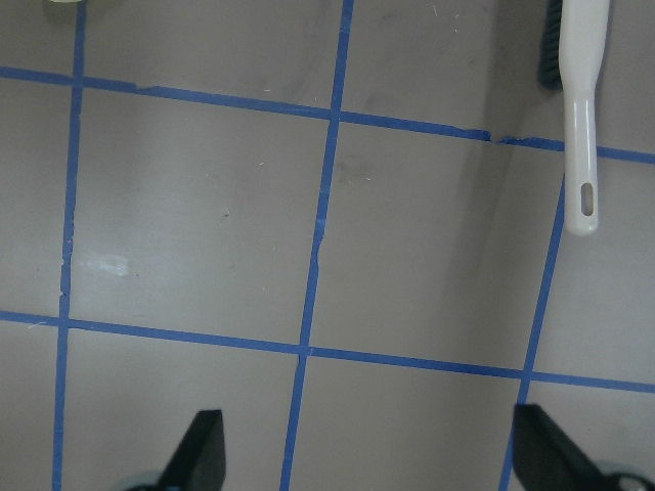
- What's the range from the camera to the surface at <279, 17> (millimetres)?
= 441
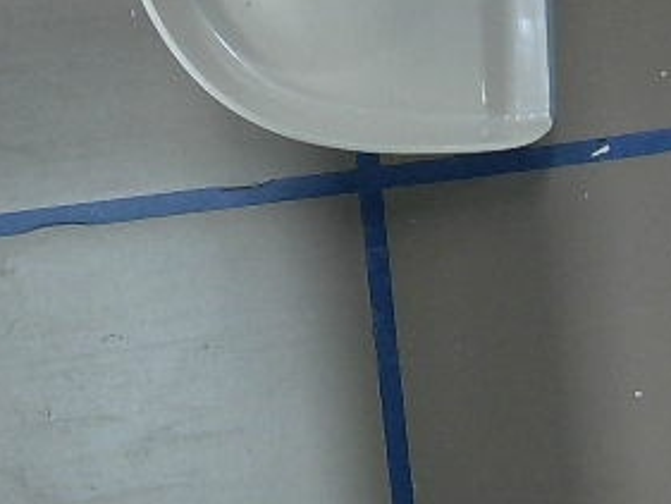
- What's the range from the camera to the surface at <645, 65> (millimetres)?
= 466
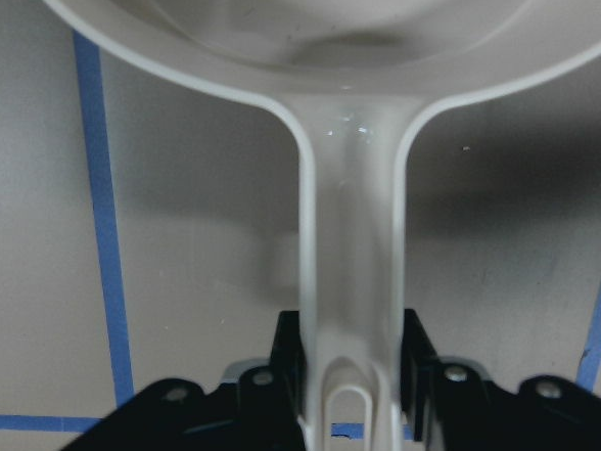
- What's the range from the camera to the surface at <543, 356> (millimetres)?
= 240
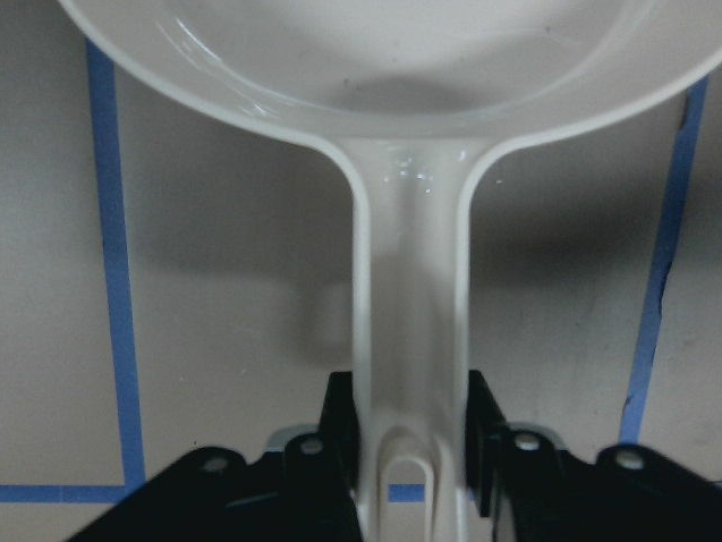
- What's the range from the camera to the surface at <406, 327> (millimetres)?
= 156
